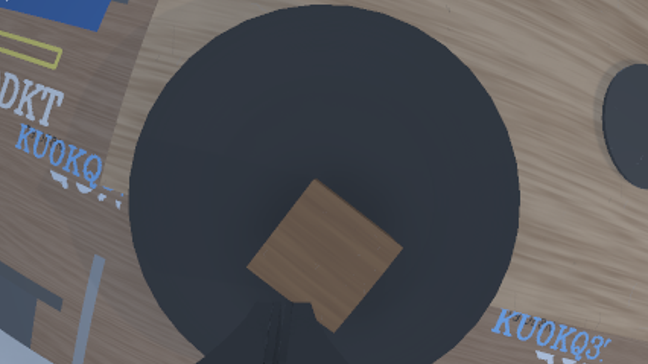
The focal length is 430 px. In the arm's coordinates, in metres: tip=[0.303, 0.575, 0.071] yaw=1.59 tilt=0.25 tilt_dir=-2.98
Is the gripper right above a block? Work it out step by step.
Block: at (324, 255)
Spot straight below the gripper: (308, 245)
Error right in the picture ≈ 0.008 m
Error up in the picture ≈ -0.005 m
Picture right, in the arm's axes = (cos(yaw), sin(yaw)) = (cos(1.59), sin(1.59)) = (-0.019, 1.000)
Picture up, in the arm's axes = (-sin(yaw), cos(yaw)) = (-1.000, -0.019)
Move = error right × picture right + error up × picture up = 0.008 × (-0.019, 1.000) + (-0.005) × (-1.000, -0.019) = (0.005, 0.008) m
Target = tip + move = (0.303, 0.575) + (0.005, 0.008) = (0.308, 0.583) m
Distance to move = √(0.005² + 0.008²) = 0.009 m
Lined up (within 0.02 m)? 0.009 < 0.02, so yes
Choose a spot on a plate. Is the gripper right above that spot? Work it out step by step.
Plate: at (347, 134)
Spot straight below the gripper: (308, 245)
Error right in the picture ≈ 0.022 m
Error up in the picture ≈ 0.061 m
Picture right, in the arm's axes = (cos(yaw), sin(yaw)) = (cos(1.59), sin(1.59)) = (-0.019, 1.000)
Picture up, in the arm's axes = (-sin(yaw), cos(yaw)) = (-1.000, -0.019)
Move = error right × picture right + error up × picture up = 0.022 × (-0.019, 1.000) + 0.061 × (-1.000, -0.019) = (-0.061, 0.021) m
Target = tip + move = (0.303, 0.575) + (-0.061, 0.021) = (0.242, 0.596) m
Distance to move = √((-0.061)² + 0.021²) = 0.065 m
Lined up (within 0.02 m)? 0.065 ≥ 0.02, so no
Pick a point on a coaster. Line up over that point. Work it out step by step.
Coaster: at (645, 127)
Spot straight below the gripper: (308, 245)
Error right in the picture ≈ 0.257 m
Error up in the picture ≈ 0.074 m
Picture right, in the arm's axes = (cos(yaw), sin(yaw)) = (cos(1.59), sin(1.59)) = (-0.019, 1.000)
Picture up, in the arm's axes = (-sin(yaw), cos(yaw)) = (-1.000, -0.019)
Move = error right × picture right + error up × picture up = 0.257 × (-0.019, 1.000) + 0.074 × (-1.000, -0.019) = (-0.079, 0.256) m
Target = tip + move = (0.303, 0.575) + (-0.079, 0.256) = (0.224, 0.831) m
Distance to move = √((-0.079)² + 0.256²) = 0.268 m
Already lined up (within 0.02 m)? 0.268 ≥ 0.02, so no
